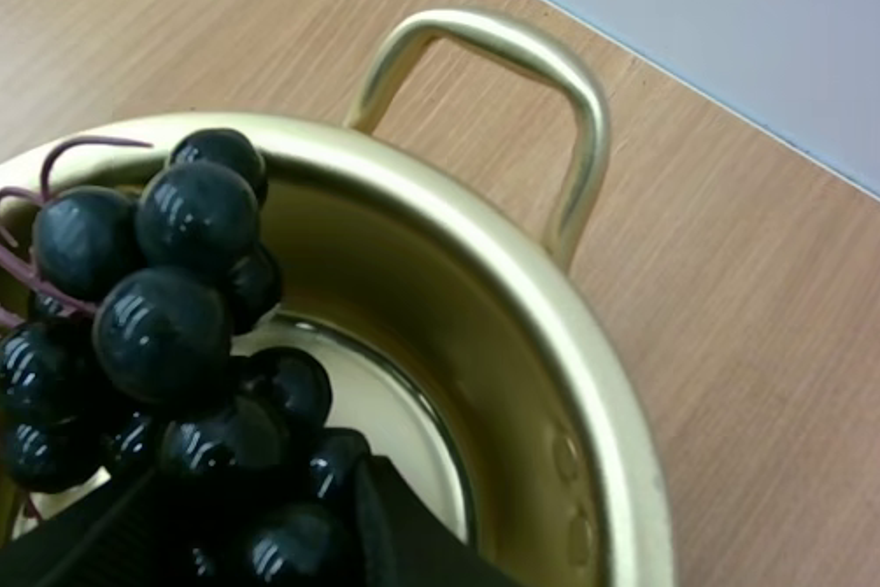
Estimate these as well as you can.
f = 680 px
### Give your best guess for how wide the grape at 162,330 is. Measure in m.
0.020

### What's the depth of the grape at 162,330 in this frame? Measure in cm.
9.7

